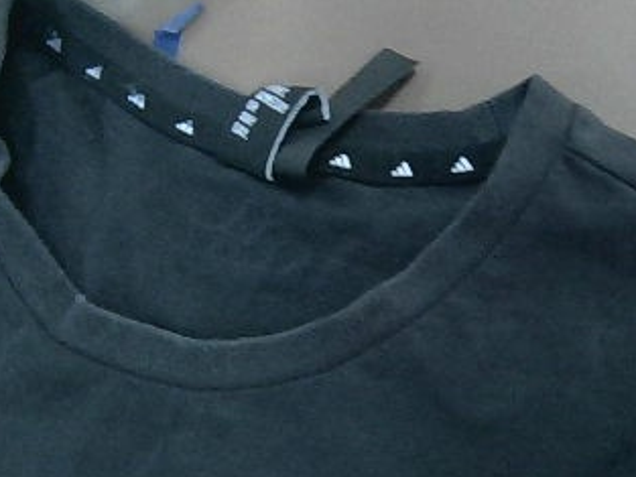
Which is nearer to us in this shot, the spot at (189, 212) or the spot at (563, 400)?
The spot at (563, 400) is nearer.
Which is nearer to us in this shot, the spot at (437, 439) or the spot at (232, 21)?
The spot at (437, 439) is nearer.
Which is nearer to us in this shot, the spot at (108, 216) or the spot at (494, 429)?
The spot at (494, 429) is nearer.
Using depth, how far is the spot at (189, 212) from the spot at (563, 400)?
Just about 5.3 in.
